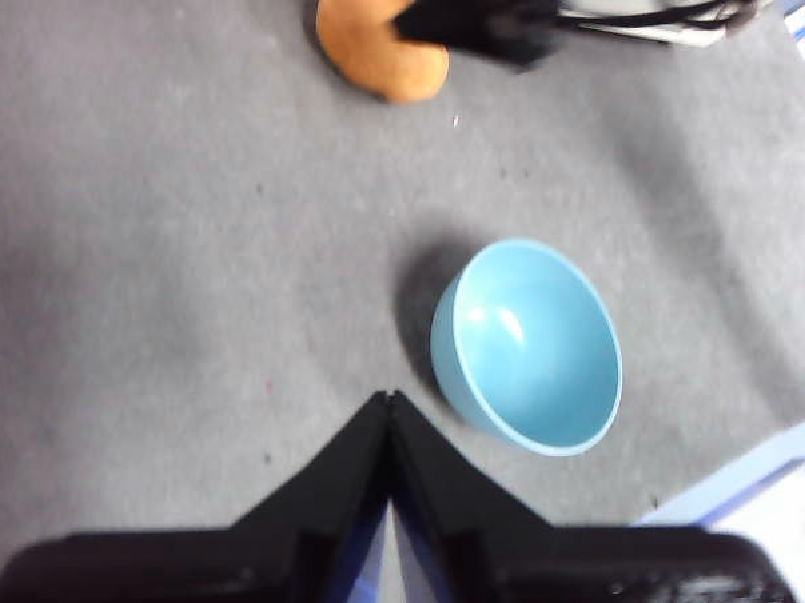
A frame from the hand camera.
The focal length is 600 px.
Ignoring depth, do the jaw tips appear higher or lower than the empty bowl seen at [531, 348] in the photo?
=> Lower.
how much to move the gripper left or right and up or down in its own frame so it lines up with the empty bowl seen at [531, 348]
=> Right: 9.0 centimetres, down: 9.9 centimetres.
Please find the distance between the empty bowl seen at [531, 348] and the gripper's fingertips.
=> 27.6 centimetres.
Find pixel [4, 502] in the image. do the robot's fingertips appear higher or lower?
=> Higher.
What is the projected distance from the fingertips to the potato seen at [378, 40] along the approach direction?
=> 29.5 centimetres.
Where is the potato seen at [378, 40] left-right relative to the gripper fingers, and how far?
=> Left: 0.7 centimetres.
